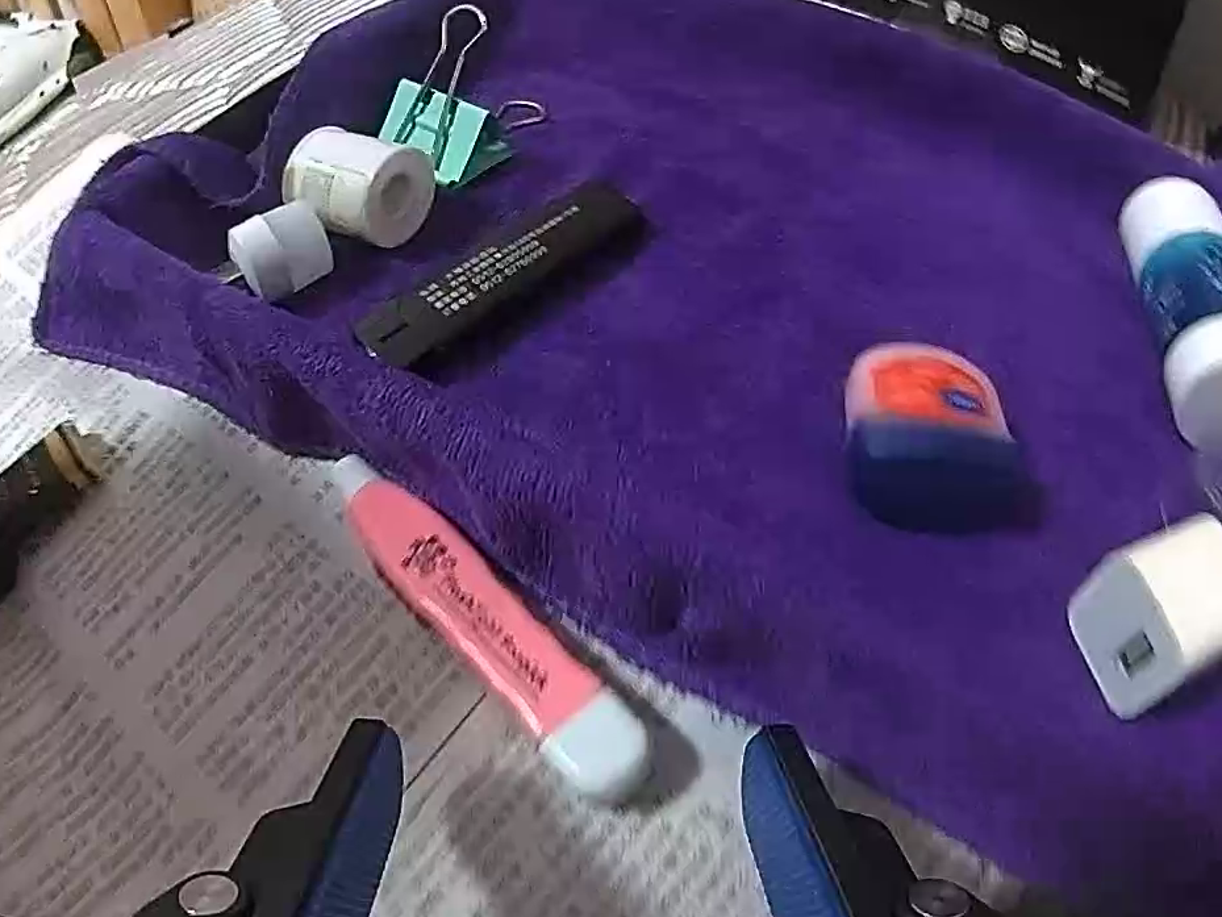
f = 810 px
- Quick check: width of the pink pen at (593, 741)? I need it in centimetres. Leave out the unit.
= 1.4
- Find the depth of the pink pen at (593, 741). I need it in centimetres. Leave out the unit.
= 12.8
